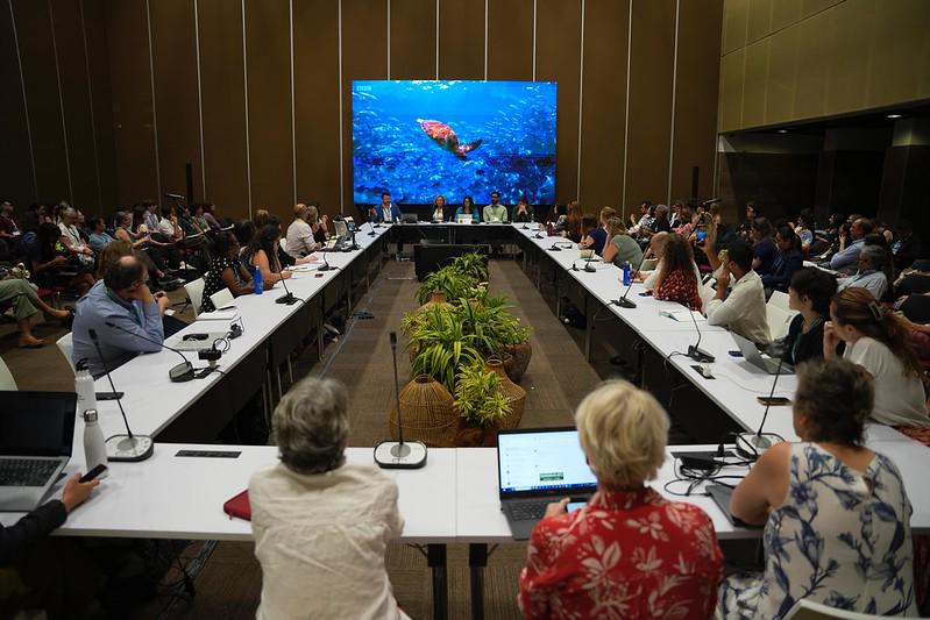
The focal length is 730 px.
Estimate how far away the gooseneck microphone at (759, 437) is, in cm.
251.0
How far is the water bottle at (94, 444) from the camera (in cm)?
225.8
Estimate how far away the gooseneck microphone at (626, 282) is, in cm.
492.2
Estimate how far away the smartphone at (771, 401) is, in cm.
292.0
